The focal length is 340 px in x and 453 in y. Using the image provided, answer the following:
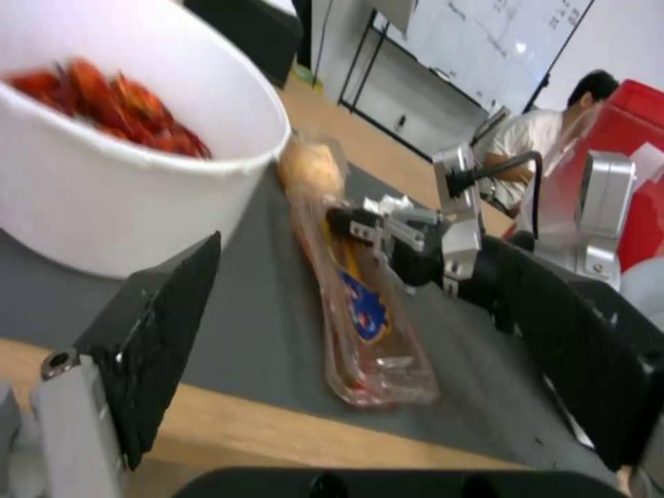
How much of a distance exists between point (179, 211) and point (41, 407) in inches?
5.82

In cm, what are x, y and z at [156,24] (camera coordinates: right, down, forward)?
(-16.8, -16.0, 31.5)

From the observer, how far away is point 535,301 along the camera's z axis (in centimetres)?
9.7

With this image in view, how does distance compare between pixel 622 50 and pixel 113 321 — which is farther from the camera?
pixel 622 50

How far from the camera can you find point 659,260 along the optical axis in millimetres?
240

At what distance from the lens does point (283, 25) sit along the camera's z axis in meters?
0.565

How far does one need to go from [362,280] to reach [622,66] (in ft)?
12.585

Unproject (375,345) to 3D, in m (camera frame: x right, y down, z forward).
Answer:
(0.037, 0.062, 0.284)

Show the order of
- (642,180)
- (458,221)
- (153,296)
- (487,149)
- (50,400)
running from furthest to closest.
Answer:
(487,149), (642,180), (458,221), (153,296), (50,400)

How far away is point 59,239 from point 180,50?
0.643ft

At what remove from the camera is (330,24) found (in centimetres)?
265.9

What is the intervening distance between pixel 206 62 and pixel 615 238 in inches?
14.20

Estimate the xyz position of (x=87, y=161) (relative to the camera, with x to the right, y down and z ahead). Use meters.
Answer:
(-0.119, -0.031, 0.159)

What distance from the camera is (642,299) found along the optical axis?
23.1 centimetres

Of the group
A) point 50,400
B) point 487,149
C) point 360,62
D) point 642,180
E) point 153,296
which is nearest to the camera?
point 50,400

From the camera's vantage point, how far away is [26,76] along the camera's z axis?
0.830 ft

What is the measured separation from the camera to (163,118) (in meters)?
0.312

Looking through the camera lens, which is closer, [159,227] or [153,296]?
[153,296]

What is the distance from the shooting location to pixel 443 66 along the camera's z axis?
281.2 centimetres

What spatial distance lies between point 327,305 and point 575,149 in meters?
0.370

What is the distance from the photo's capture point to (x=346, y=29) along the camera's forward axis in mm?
2682

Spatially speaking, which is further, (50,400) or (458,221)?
(458,221)

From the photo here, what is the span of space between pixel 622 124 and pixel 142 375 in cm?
49.6
